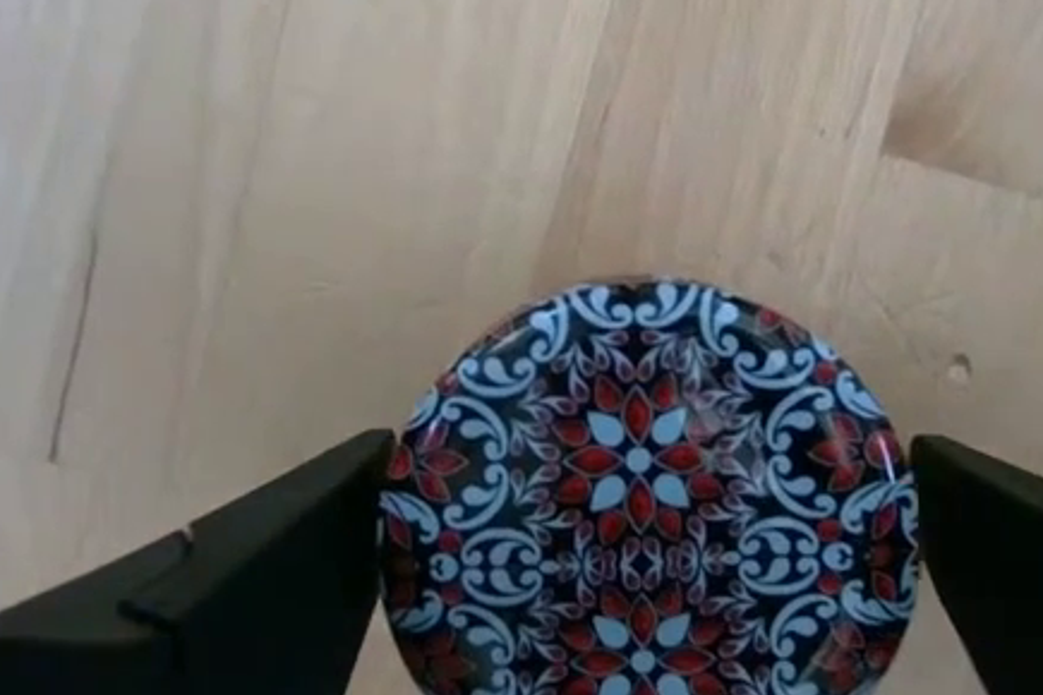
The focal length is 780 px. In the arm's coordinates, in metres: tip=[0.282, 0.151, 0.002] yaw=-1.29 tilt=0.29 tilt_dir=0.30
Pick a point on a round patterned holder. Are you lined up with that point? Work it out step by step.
Round patterned holder: pixel (648, 521)
Going straight down, the gripper lands at: (664, 472)
Offset right in the picture: about -0.004 m
Offset up in the picture: about 0.001 m
Picture right, in the arm's axes = (cos(yaw), sin(yaw)) = (cos(-1.29), sin(-1.29)) = (0.277, -0.961)
Picture up, in the arm's axes = (-sin(yaw), cos(yaw)) = (0.961, 0.277)
Move = offset right * picture right + offset up * picture up = -0.004 * (0.277, -0.961) + 0.001 * (0.961, 0.277) = (0.000, 0.004) m
New position = tip + move = (0.282, 0.151) + (0.000, 0.004) = (0.282, 0.155) m
Length of the move = sqrt(0.000^2 + 0.004^2) = 0.004 m
Lined up (within 0.02 m)? 0.004 < 0.02, so yes
